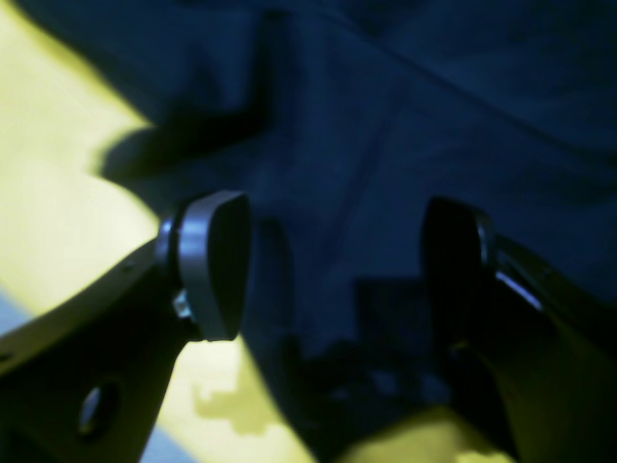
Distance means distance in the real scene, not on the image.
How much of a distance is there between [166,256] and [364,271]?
0.114 m

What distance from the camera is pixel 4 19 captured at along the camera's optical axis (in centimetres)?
18.8

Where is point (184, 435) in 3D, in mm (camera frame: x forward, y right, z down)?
(187, -64, 106)

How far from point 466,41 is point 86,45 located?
190 mm

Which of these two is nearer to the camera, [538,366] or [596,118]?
[538,366]

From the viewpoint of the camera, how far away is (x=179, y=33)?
180 mm

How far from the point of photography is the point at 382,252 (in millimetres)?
174

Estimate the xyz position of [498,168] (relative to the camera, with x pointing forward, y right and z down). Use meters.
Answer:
(0.150, 0.084, -0.028)

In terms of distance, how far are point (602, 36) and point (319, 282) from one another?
181 mm

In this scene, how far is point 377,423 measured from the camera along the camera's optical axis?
0.171 metres

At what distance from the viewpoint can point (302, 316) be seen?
0.179 metres

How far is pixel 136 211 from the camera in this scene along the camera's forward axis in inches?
7.58

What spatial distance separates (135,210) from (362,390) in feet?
0.490

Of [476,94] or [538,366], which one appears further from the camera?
[476,94]

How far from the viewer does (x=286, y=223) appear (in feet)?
0.590

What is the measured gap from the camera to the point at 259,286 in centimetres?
17.9

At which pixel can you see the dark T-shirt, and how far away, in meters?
(435, 129), 0.162 meters
